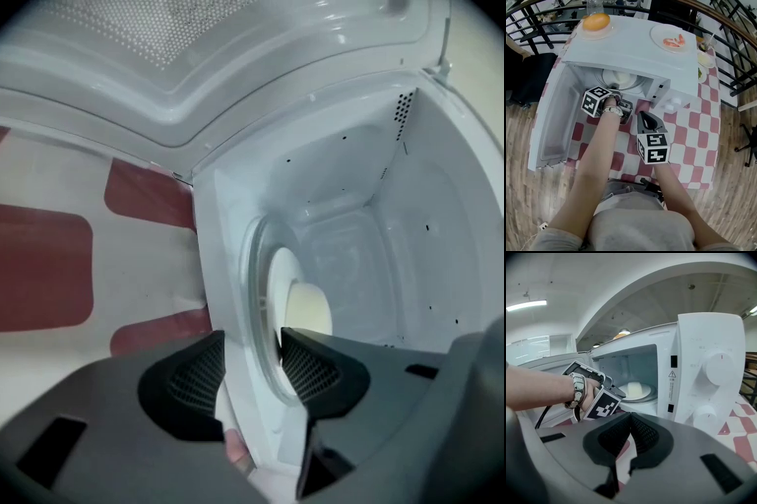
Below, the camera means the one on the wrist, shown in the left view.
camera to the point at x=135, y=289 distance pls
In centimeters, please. 8
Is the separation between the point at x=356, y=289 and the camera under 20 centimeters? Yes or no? no
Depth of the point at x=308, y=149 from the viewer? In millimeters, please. 125
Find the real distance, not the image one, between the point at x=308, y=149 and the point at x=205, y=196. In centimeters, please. 11
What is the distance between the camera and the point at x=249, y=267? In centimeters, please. 12
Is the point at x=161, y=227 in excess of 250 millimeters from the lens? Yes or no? no
